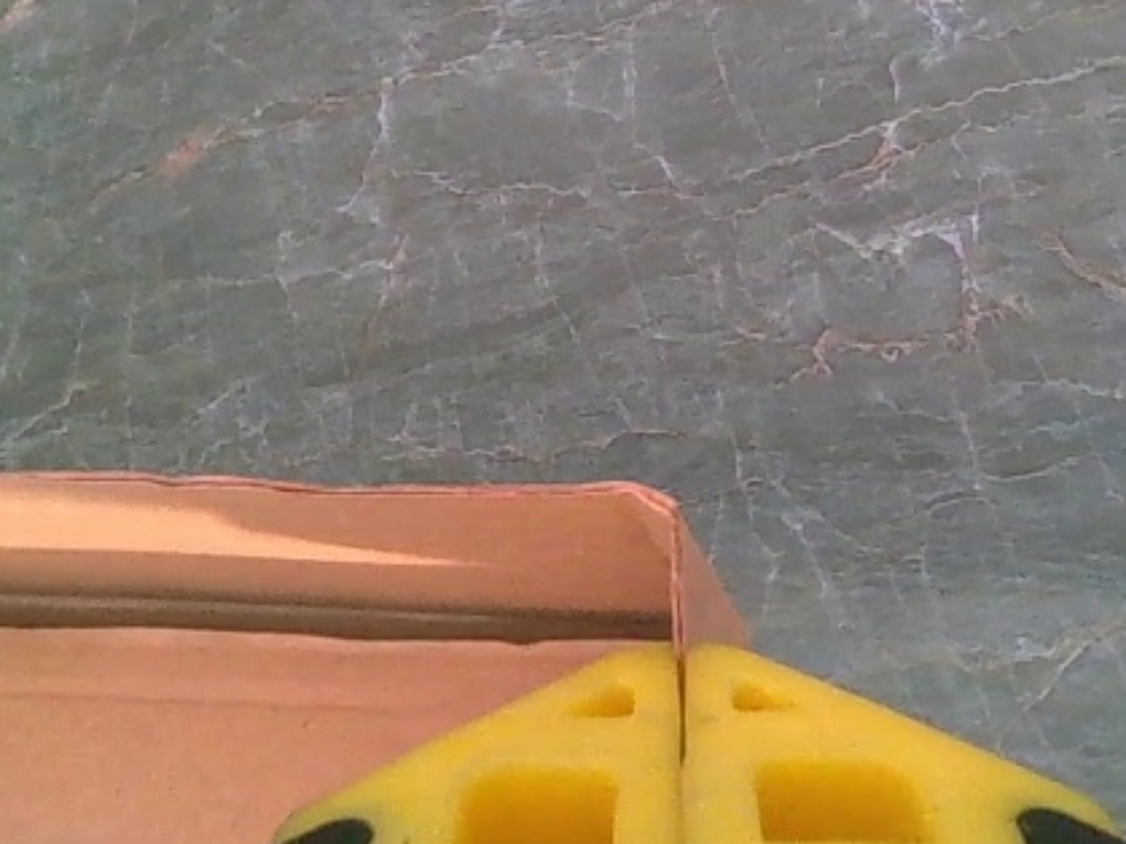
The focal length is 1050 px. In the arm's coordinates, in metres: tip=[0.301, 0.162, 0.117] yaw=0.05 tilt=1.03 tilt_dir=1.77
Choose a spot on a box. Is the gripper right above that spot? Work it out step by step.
Box: at (84, 678)
Going straight down, the gripper lands at: (827, 816)
Gap right in the image ≈ -0.099 m
Gap up in the image ≈ 0.014 m
Image right, in the arm's axes = (cos(yaw), sin(yaw)) = (cos(0.05), sin(0.05)) = (0.999, 0.050)
Image up, in the arm's axes = (-sin(yaw), cos(yaw)) = (-0.050, 0.999)
Move = gap right · image right + gap up · image up = -0.099 · (0.999, 0.050) + 0.014 · (-0.050, 0.999) = (-0.100, 0.009) m
New position = tip + move = (0.301, 0.162) + (-0.100, 0.009) = (0.201, 0.171) m
Length of the move = √((-0.100)² + 0.009²) = 0.100 m
Lined up (within 0.02 m)? 0.100 ≥ 0.02, so no
